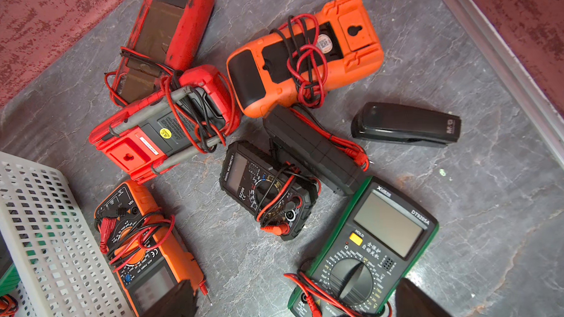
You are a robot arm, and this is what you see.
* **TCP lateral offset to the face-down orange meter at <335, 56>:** right 4.6 cm
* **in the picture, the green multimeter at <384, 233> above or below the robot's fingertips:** above
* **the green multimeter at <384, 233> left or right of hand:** right
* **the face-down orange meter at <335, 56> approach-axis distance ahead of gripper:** 19.7 cm
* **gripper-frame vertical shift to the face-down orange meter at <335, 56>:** up 9.4 cm
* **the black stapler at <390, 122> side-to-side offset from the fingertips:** right 9.8 cm
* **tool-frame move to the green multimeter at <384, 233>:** right 9.7 cm, down 6.4 cm, forward 11.0 cm
